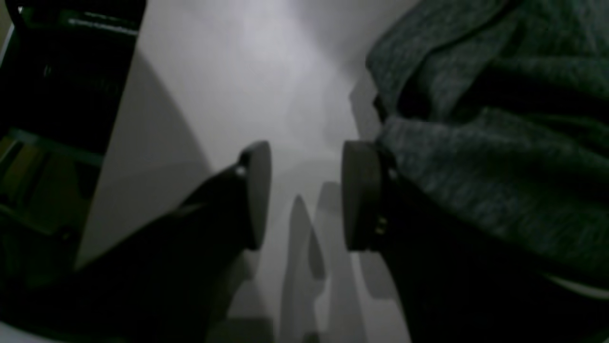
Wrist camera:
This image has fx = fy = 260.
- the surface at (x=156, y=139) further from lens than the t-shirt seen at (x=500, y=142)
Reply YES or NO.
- YES
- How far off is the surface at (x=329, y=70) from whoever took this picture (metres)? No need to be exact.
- 0.14 m.
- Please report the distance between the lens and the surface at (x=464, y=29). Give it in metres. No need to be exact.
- 0.12 m or so.
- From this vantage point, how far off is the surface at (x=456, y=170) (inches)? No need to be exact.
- Roughly 5 in from the viewpoint.
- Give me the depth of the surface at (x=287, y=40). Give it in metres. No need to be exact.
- Maybe 0.15 m.
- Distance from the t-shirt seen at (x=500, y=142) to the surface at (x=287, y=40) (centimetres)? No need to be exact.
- roughly 12 cm
